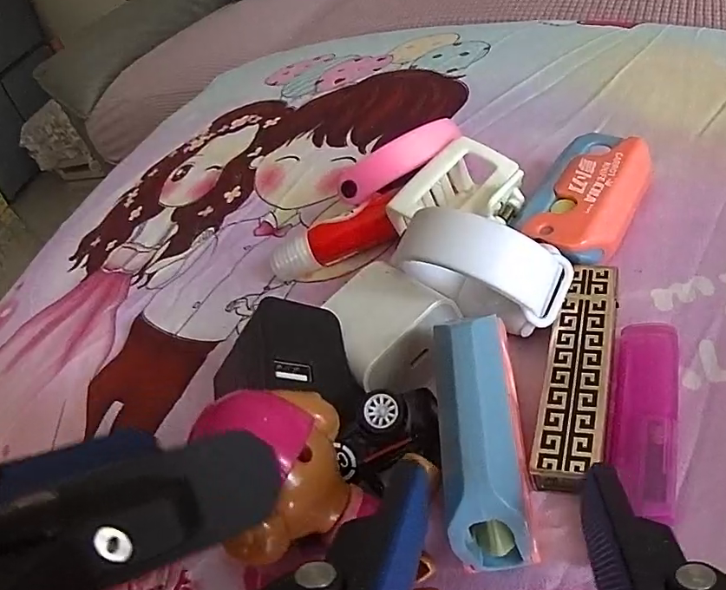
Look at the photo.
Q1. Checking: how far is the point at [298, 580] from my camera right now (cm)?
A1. About 7.8 centimetres.

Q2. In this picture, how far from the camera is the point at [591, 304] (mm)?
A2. About 163 millimetres.

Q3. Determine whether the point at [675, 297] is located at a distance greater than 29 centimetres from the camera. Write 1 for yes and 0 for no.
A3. 0

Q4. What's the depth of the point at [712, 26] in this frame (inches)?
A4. About 12.1 inches.

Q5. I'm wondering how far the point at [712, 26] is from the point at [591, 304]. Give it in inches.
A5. About 12.5 inches.

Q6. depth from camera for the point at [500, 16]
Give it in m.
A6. About 0.434 metres.

